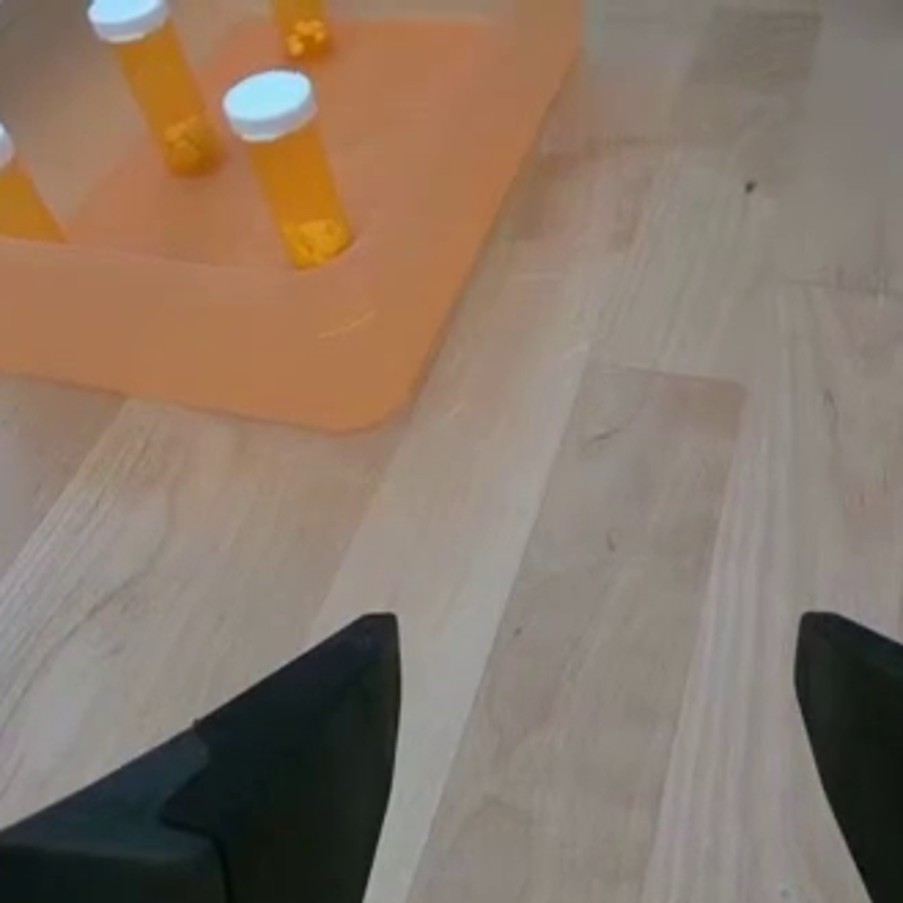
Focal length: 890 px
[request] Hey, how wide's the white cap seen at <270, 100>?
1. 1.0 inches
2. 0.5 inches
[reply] 1. 1.0 inches
